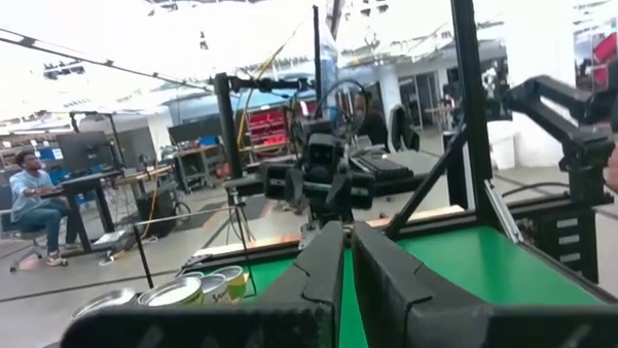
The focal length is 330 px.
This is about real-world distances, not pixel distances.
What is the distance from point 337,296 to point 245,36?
4.80 metres

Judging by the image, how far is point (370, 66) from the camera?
4734mm

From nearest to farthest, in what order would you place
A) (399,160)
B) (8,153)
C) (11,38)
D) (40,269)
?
1. (399,160)
2. (11,38)
3. (40,269)
4. (8,153)

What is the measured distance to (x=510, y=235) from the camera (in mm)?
674

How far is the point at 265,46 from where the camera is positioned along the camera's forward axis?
176.26 inches

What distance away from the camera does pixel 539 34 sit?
3.69 metres

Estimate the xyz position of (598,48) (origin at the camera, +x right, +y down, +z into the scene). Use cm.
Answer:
(335.9, -144.7, 375.9)

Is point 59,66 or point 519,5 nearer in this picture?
point 519,5

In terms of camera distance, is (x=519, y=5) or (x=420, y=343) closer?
(x=420, y=343)

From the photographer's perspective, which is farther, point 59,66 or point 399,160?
point 59,66

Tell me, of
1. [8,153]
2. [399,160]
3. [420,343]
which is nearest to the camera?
[420,343]

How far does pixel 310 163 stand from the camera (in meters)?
0.59

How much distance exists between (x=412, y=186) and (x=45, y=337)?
9.546 ft

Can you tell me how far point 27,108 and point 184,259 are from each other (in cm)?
351.5

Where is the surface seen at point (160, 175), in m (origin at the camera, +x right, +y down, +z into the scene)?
(-2.190, 0.024, 4.966)

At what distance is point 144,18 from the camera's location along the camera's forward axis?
12.922 feet

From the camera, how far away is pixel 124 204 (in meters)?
4.95

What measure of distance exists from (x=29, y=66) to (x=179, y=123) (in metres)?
2.14

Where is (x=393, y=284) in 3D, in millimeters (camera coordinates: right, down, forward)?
(16, 22, 64)

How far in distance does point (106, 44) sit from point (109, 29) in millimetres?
254

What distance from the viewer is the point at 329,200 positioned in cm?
54.3

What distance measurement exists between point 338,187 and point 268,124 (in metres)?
3.78

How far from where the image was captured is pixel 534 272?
54.0 centimetres
